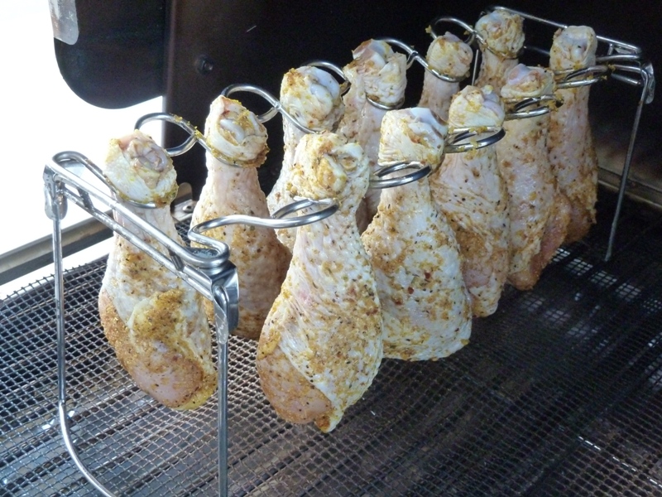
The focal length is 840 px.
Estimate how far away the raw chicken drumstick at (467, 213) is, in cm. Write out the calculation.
Edges: (466, 86), (476, 316)
Actual size ≈ 12.4 cm
Apparent size = √((476 − 466)² + (316 − 86)²) = 230 px
Depth = focal length × actual size / apparent size = 840 × 12.4 / 230 = 45.3 cm
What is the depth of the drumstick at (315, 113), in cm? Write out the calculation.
Edges: (312, 66), (290, 252)
Actual size ≈ 10.2 cm
Apparent size = √((312 − 290)² + (252 − 66)²) = 187 px
Depth = focal length × actual size / apparent size = 840 × 10.2 / 187 = 45.8 cm
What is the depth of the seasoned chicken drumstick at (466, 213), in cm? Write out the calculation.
Edges: (466, 85), (475, 317)
Actual size ≈ 12.5 cm
Apparent size = √((475 − 466)² + (317 − 85)²) = 232 px
Depth = focal length × actual size / apparent size = 840 × 12.5 / 232 = 45.3 cm
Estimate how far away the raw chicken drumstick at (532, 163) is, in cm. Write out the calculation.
Edges: (517, 64), (536, 282)
Actual size ≈ 12.8 cm
Apparent size = √((536 − 517)² + (282 − 64)²) = 219 px
Depth = focal length × actual size / apparent size = 840 × 12.8 / 219 = 49.1 cm
